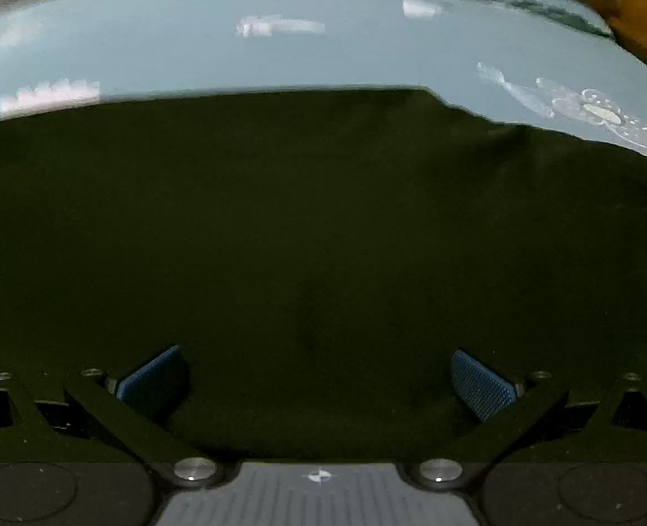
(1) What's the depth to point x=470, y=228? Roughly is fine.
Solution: 8 inches from the camera.
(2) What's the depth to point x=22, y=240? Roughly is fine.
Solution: 7 inches from the camera.
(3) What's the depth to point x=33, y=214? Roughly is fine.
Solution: 7 inches from the camera.
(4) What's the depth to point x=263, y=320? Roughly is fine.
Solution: 6 inches from the camera.
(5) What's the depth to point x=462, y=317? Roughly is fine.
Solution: 6 inches from the camera.
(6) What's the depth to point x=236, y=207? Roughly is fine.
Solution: 8 inches from the camera.
